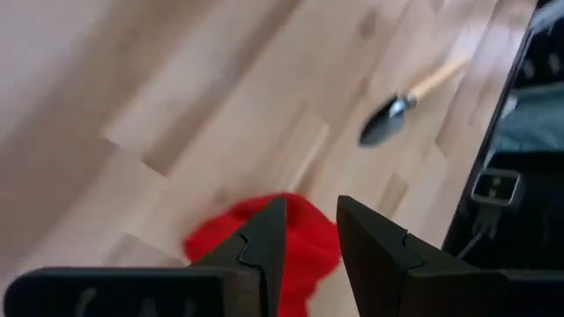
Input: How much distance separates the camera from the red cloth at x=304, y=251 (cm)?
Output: 17.7 centimeters
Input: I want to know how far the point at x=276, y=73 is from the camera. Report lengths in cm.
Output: 22.4 centimeters
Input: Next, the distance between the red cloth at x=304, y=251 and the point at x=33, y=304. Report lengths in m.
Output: 0.153 meters
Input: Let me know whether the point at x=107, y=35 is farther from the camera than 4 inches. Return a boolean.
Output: True
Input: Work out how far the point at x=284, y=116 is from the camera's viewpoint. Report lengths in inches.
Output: 9.0 inches
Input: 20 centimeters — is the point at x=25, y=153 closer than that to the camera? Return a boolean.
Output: True
